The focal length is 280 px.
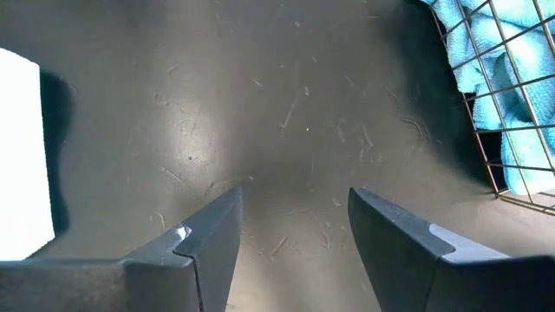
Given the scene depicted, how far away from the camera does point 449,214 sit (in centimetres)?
23.6

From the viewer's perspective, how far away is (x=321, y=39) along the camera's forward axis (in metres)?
0.232

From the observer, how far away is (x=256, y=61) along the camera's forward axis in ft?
0.739

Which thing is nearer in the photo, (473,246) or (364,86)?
(473,246)

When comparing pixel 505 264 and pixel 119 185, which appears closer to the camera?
pixel 505 264

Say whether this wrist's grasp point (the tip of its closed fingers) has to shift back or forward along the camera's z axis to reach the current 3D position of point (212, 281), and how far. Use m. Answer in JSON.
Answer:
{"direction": "back", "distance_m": 0.040}

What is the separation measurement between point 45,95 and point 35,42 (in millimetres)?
40

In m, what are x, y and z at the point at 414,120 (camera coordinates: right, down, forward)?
(0.117, -0.029, 0.237)

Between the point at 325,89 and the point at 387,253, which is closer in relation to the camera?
the point at 387,253

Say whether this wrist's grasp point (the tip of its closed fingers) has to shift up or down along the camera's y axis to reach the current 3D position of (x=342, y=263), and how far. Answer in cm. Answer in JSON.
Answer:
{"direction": "down", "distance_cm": 6.8}

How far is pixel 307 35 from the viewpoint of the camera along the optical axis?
231 mm

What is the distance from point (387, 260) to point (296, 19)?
0.207 metres

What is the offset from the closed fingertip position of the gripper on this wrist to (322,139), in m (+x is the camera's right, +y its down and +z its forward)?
(0.026, -0.031, 0.119)

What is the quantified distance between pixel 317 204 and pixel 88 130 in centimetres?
18.3

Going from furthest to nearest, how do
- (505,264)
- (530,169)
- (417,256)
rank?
1. (530,169)
2. (417,256)
3. (505,264)

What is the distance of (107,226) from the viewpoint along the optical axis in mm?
207

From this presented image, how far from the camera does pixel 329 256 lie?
0.733 feet

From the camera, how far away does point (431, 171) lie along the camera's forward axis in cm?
23.7

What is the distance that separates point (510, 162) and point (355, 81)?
13.2 centimetres

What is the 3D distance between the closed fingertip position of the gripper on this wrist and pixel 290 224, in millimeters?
118

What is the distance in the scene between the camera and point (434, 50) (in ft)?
0.796

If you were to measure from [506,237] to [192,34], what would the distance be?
1.024 feet

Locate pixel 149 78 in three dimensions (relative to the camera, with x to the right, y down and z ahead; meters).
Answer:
(-0.097, -0.058, 0.216)

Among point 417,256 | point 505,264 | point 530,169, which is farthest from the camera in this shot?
point 530,169

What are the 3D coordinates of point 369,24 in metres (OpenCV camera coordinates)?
(0.079, -0.110, 0.238)

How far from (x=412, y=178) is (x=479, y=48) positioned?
10.7 cm
